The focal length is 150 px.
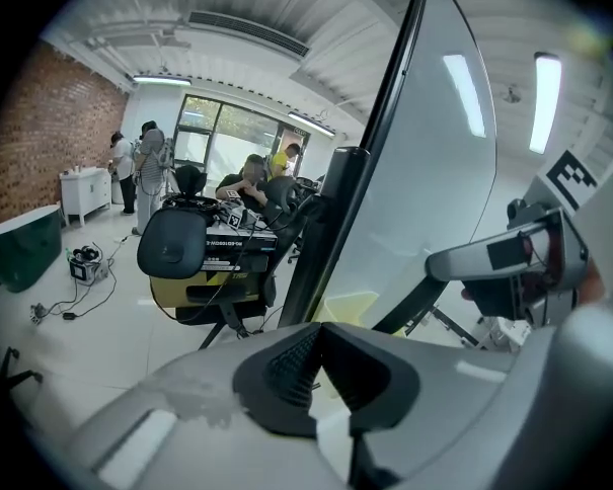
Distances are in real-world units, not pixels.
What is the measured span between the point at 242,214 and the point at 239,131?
3632 millimetres

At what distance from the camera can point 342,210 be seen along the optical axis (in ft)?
0.408

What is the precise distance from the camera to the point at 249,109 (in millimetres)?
2778

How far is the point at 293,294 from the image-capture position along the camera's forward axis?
0.169 meters

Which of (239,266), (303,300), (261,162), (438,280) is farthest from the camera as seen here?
(261,162)

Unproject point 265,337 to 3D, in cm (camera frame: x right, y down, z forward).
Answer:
(-2.4, 5.3, 7.9)

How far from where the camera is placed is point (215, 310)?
2.189 feet

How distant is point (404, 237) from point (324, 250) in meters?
0.155

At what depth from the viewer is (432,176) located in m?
0.170

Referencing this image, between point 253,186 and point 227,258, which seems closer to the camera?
point 227,258

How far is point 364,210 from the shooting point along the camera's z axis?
151 millimetres

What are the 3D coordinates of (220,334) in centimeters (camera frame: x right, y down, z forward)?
(-61.5, 63.8, 92.8)

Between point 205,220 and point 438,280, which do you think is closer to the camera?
point 438,280

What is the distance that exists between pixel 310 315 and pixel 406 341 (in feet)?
0.430

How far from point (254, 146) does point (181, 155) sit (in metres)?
1.715

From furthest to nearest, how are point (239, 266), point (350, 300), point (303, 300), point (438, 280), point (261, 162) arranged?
1. point (261, 162)
2. point (239, 266)
3. point (350, 300)
4. point (303, 300)
5. point (438, 280)

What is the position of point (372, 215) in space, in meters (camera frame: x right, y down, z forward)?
(0.073, -0.033, 0.160)

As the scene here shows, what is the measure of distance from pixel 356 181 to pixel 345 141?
183.29 inches

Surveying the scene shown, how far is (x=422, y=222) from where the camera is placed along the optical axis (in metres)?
0.213

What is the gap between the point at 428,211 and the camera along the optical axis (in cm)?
20.6

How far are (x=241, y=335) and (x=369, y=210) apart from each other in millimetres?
1127

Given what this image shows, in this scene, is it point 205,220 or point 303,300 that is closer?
point 303,300

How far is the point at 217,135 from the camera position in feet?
9.045
